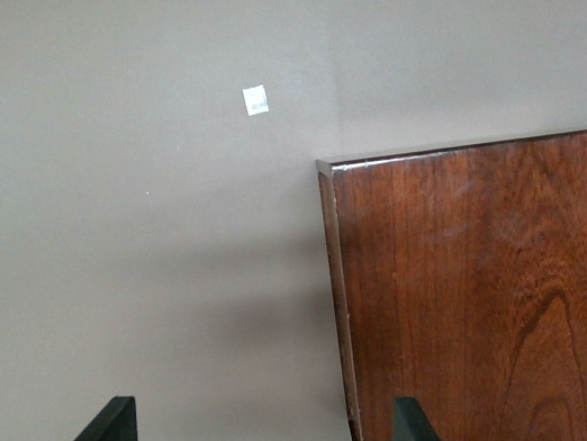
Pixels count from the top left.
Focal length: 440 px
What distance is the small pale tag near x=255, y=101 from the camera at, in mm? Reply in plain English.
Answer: The small pale tag near x=255, y=101 is at a depth of 503 millimetres.
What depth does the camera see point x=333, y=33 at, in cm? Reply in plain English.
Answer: The depth of point x=333, y=33 is 49.3 centimetres.
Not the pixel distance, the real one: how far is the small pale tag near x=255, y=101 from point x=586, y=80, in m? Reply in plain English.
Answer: The distance of the small pale tag near x=255, y=101 from point x=586, y=80 is about 0.377 metres.
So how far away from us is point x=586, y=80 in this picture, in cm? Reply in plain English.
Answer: The range from the camera to point x=586, y=80 is 50.1 centimetres.
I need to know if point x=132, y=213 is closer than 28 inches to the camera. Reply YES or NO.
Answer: YES
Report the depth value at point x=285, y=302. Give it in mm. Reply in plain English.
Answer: From the viewpoint of this photo, point x=285, y=302 is 537 millimetres away.
